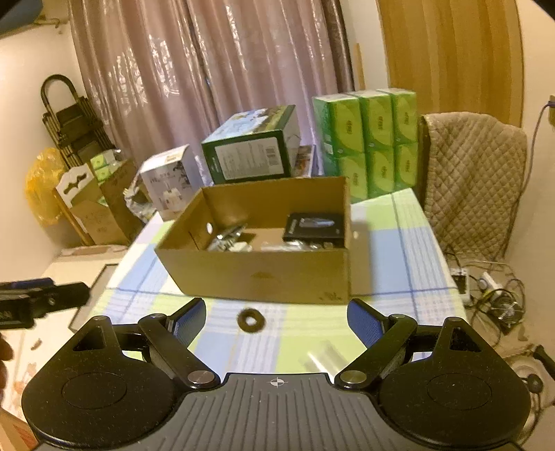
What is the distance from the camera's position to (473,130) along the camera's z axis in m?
0.543

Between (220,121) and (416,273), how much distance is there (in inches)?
57.02

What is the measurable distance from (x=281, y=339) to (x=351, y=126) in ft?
1.499

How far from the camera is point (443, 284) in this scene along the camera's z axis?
39.9 cm

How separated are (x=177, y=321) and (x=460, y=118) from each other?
0.809 meters

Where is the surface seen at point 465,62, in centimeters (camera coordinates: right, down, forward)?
(53.5, -50.4, 45.6)

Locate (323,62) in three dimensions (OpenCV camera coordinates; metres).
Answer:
(0.250, -0.968, 1.161)

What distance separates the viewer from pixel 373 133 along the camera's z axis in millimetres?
535

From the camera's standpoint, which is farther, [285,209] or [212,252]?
[285,209]

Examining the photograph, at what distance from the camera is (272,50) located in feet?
3.962

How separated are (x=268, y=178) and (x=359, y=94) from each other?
297mm

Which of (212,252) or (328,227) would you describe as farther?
(328,227)

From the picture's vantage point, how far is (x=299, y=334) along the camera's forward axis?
15.71 inches

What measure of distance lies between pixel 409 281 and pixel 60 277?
1718mm

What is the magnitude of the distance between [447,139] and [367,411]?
774 mm

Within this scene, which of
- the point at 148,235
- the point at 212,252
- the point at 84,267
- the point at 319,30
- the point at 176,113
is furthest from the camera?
the point at 176,113

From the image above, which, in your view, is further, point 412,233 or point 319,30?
point 319,30

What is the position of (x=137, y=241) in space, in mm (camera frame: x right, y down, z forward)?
(-423, 6, 709)

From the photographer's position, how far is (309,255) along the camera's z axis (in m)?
0.357

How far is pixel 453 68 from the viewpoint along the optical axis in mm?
482

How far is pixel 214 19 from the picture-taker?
107.9cm

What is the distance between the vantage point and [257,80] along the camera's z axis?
134.0cm

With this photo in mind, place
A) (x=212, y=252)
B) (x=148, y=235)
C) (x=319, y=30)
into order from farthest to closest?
1. (x=319, y=30)
2. (x=148, y=235)
3. (x=212, y=252)
